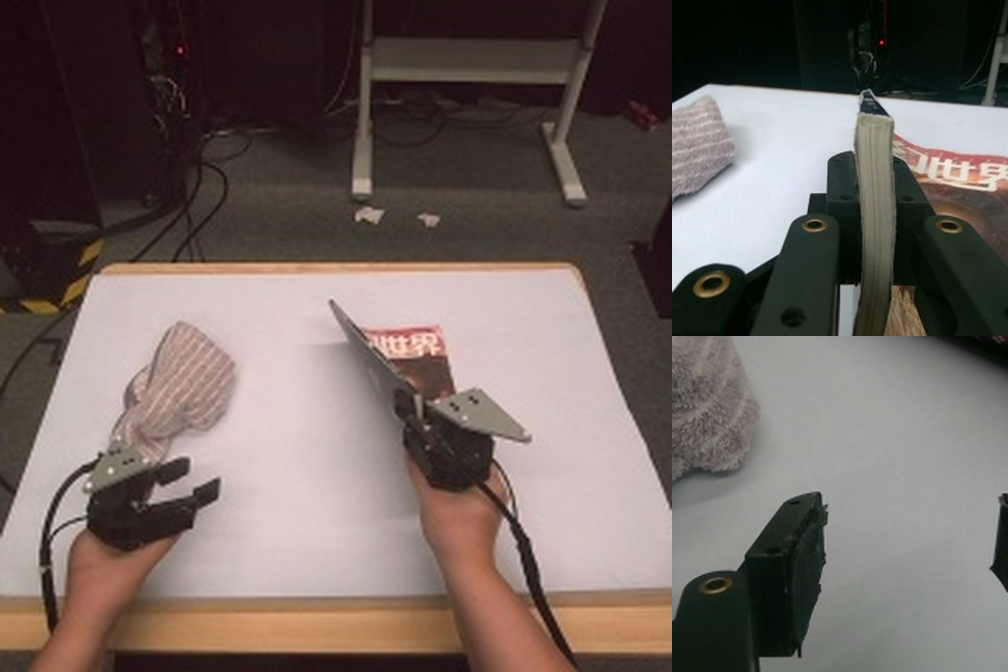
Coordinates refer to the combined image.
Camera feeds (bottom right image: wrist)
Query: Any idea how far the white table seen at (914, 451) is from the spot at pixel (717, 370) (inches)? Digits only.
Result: 4.6
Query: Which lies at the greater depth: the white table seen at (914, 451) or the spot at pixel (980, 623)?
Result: white table seen at (914, 451)
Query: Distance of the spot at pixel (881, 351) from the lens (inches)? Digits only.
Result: 11.6
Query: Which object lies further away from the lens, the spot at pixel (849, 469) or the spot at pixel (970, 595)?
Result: spot at pixel (849, 469)
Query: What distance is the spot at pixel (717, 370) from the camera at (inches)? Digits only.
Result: 6.6
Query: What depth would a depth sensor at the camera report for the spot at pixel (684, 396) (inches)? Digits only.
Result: 6.0
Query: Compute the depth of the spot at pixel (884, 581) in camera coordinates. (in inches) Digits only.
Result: 6.2
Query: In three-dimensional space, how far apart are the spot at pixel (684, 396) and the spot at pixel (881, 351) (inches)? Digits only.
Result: 7.5
